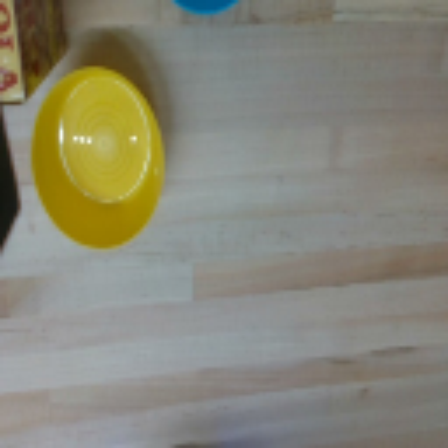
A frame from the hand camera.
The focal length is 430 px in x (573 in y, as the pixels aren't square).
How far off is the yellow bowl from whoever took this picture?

Around 42.0 cm.

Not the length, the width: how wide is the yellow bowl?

About 11.4 cm, judging by the image.

